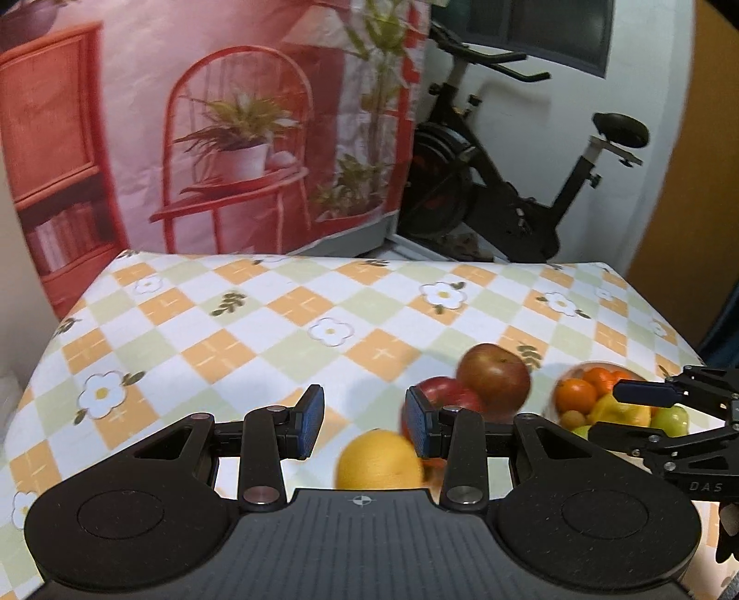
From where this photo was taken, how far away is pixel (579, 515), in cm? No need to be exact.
Close to 5cm.
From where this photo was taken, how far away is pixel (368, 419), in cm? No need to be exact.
Close to 27cm.
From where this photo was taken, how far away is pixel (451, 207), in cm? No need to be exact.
Close to 131cm.
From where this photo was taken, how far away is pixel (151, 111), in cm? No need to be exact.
Close to 49cm.
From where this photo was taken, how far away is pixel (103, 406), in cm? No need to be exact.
Close to 23cm.
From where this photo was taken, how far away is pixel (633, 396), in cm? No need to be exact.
Close to 20cm.
